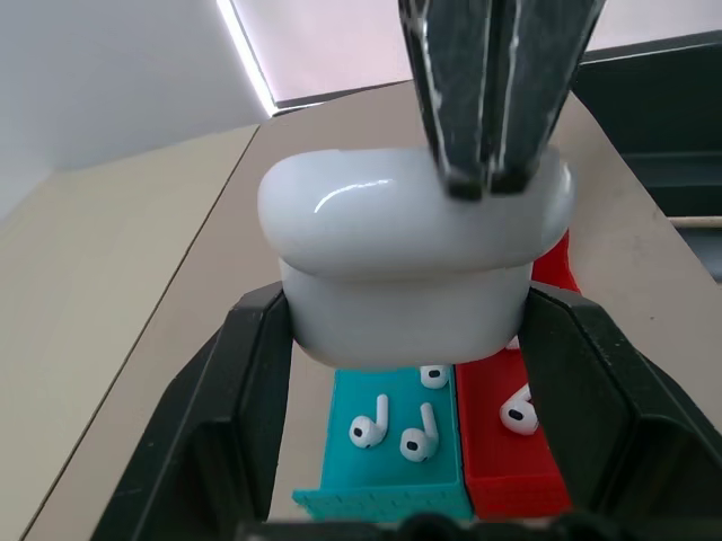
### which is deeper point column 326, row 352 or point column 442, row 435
point column 442, row 435

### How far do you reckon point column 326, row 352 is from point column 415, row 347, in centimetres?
1.9

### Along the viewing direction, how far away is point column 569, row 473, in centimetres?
7.5

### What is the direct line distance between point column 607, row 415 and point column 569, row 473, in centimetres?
1.7

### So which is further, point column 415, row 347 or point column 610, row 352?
point column 415, row 347

